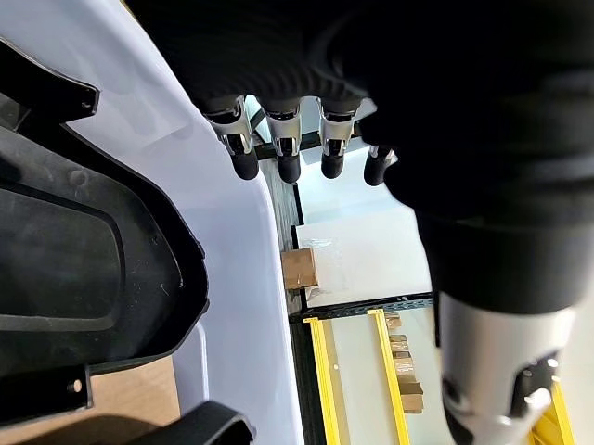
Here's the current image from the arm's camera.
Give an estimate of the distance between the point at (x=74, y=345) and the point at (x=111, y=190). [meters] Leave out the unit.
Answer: 0.110
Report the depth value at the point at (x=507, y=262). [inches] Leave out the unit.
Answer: 2.4
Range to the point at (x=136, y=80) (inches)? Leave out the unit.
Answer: 7.9
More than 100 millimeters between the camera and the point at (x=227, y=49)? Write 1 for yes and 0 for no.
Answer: 0
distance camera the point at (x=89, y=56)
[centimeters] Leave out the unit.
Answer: 17.6
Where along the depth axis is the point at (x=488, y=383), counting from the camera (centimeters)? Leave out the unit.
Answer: 7.2
